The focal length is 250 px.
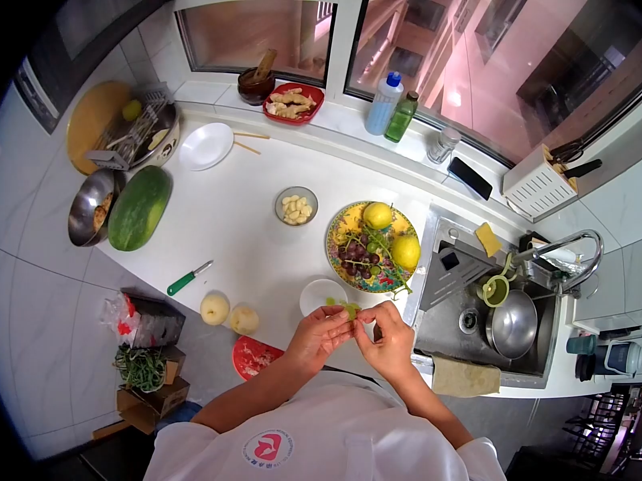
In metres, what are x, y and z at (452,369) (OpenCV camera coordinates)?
(0.375, 0.378, 0.569)

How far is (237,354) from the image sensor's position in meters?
1.127

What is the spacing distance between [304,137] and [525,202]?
75.1cm

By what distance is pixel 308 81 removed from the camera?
0.683 metres

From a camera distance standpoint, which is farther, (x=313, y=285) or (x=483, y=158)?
(x=483, y=158)

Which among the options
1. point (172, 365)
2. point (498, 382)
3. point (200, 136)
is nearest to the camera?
point (498, 382)

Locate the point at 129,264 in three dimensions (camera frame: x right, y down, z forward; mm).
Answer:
(-715, 74, 703)

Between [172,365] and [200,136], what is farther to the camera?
[172,365]

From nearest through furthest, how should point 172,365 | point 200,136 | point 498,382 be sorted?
point 498,382 < point 200,136 < point 172,365

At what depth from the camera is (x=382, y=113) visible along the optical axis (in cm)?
58.3

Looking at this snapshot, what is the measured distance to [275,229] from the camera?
2.242ft

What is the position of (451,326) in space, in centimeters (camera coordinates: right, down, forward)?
(51.4, 34.3, 83.9)

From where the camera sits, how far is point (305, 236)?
676mm

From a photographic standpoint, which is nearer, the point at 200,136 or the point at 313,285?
the point at 313,285

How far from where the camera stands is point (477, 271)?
2.259ft

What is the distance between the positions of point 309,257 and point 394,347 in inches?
14.43

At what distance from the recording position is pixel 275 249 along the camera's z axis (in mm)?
657

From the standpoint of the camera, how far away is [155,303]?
1227mm

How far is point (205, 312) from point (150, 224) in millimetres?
330

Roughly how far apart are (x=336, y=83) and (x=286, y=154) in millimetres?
292

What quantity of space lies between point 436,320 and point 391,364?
0.623 metres

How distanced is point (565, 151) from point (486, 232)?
407mm

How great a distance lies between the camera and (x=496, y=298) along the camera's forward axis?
0.751m
